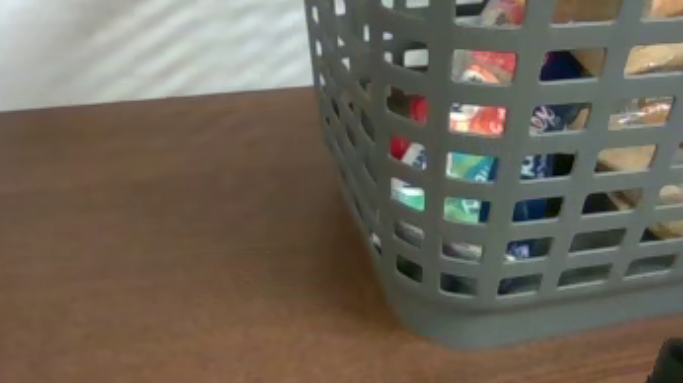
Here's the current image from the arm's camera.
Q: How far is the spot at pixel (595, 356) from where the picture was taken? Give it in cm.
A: Approximately 33.9 centimetres.
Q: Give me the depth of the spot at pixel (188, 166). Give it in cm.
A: Approximately 50.0 centimetres.
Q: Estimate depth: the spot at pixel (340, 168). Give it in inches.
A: Approximately 17.1 inches.
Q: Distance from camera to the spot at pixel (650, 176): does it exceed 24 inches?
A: No.
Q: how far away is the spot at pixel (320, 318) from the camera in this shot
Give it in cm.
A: Approximately 35.9 centimetres.
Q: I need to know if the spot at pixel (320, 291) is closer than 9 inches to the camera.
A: No.
